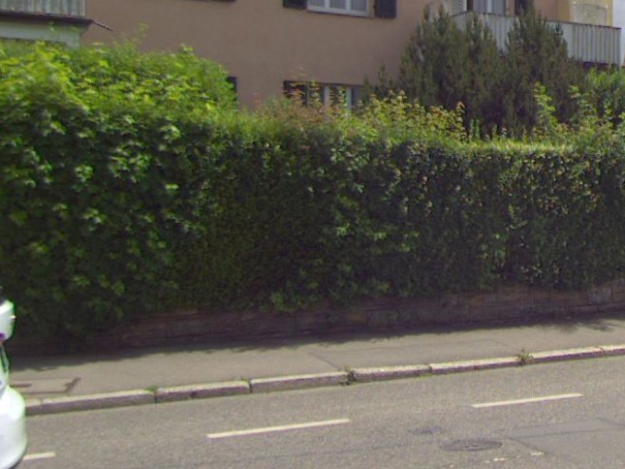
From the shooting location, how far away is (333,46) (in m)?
22.0

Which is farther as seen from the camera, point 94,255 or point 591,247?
point 591,247

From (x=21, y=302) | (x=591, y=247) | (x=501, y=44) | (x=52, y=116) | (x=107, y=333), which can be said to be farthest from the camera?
(x=501, y=44)

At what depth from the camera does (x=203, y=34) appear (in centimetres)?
2106

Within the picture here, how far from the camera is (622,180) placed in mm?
11748

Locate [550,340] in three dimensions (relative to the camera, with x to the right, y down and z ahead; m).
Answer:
(2.46, 1.08, 9.76)

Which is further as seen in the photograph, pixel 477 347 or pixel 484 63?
pixel 484 63

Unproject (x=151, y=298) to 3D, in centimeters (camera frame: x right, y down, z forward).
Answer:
(-151, 60, 1010)

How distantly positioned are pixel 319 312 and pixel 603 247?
150 inches

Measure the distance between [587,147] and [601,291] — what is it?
1.88m

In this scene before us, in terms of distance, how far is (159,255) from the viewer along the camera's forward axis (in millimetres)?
9899

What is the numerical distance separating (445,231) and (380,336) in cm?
157

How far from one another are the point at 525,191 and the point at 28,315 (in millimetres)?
7974

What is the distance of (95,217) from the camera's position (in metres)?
9.70

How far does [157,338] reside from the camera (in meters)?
10.3

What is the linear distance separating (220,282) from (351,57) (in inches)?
501

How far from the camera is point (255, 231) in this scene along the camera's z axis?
1036 centimetres

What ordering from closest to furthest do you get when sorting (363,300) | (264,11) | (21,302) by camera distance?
(21,302)
(363,300)
(264,11)

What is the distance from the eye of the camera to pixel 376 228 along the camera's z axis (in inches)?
418

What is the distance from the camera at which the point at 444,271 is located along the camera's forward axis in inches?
438

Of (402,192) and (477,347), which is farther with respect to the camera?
(402,192)

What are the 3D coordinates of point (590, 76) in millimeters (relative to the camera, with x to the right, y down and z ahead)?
(5430, -3011, 18151)

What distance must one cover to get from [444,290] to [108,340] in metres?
3.69
